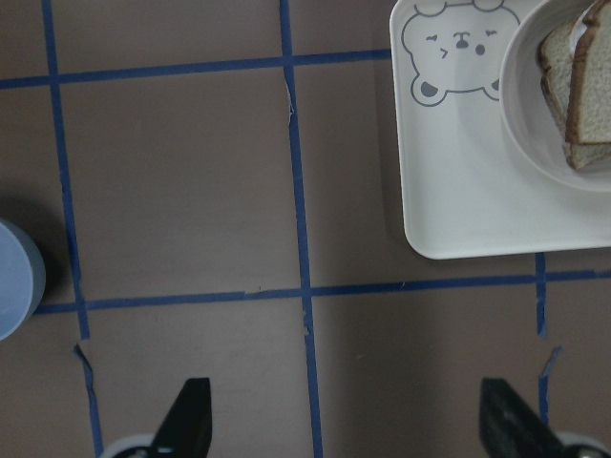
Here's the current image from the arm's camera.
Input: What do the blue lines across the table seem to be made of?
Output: Strips of tape
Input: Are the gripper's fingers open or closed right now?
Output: Open
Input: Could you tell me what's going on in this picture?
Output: A gripper is looking down at a brownish surface marked with a grid of dark blue lines. At the upper right is a white tray with a cartoon bear face, with a round white dish holding sliced bread on it. Part of a round, light blue object shows at the left edge.
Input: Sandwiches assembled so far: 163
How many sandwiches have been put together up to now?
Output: 163 sandwiches
Input: Estimate how far the plate at [519, 134] lies from the bread at [588, 87] in the physical scene. Reply in plain English.
Output: The distance of the bread at [588, 87] from the plate at [519, 134] is about 80 millimetres.
Input: How far away does the bread at [588, 87] sit from the point where this was shot? Reply in plain English.
Output: The bread at [588, 87] is at a depth of 368 millimetres.
